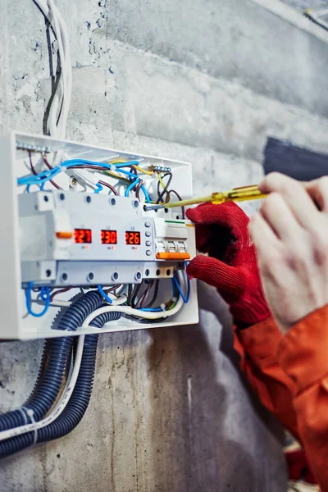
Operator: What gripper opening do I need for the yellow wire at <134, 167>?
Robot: 0.004 m.
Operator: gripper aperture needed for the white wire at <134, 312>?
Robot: 0.009 m.
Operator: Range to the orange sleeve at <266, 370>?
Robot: 1.039 m.
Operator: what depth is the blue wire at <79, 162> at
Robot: 0.862 m.
